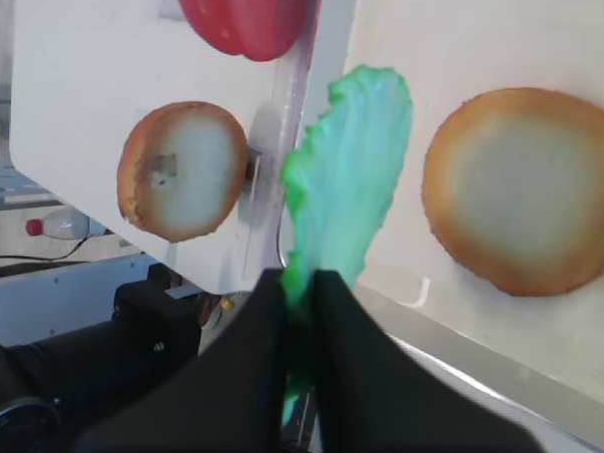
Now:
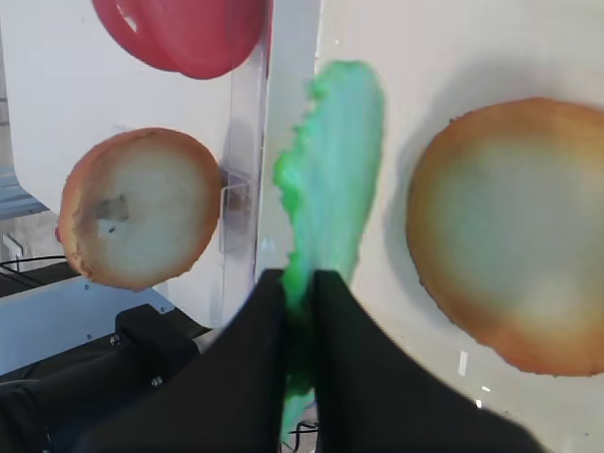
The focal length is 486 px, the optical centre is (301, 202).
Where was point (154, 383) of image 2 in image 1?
[156, 348]
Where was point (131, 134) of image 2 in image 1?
[184, 103]
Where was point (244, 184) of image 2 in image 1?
[269, 158]
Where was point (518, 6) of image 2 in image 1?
[519, 20]
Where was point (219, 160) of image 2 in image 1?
[247, 137]
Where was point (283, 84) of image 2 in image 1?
[321, 71]
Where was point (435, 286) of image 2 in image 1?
[443, 233]
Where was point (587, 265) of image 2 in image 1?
[564, 208]
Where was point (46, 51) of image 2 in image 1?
[67, 38]
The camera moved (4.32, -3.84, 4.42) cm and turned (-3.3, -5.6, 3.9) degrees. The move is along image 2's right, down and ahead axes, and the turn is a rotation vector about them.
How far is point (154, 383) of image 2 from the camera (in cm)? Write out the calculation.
Same point in image 1: (156, 348)
Lens distortion: small
With the camera's turn undone = (156, 348) rotated by (3.3, 5.6, -3.9) degrees = (217, 323)
Shift in x = 217 - 154 = 63 px
Pixels from centre = 217 - 301 = -84 px
Depth = (focal length * move right - pixels from centre * move ahead) / shift = (486 * 4.32 - (-84) * 4.42) / 63 = (2099.52 - (-371.28)) / 63 = 2470.8 / 63 = 39.2 cm
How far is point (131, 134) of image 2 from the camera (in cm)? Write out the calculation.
Same point in image 1: (184, 103)
Lens distortion: small
With the camera's turn undone = (184, 103) rotated by (3.3, 5.6, -3.9) degrees = (225, 82)
Shift in x = 225 - 131 = 94 px
Pixels from centre = 225 - 301 = -76 px
Depth = (focal length * move right - pixels from centre * move ahead) / shift = (486 * 4.32 - (-76) * 4.42) / 94 = (2099.52 - (-335.92)) / 94 = 2435.44 / 94 = 25.9 cm
